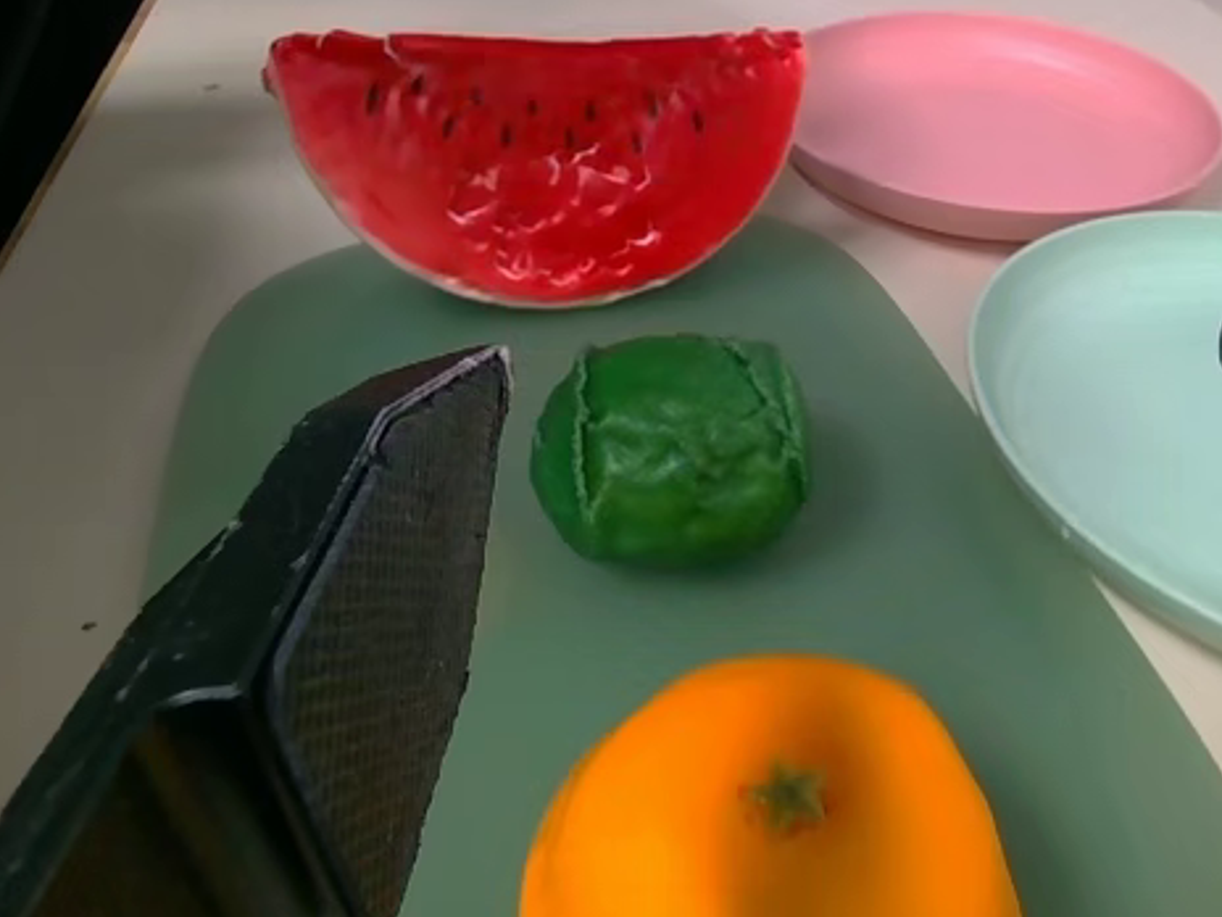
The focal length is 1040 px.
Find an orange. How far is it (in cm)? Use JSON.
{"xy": [772, 847], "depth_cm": 14.0}
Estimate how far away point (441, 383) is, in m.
0.08
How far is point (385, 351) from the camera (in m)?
0.30
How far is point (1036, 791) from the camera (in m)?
0.20
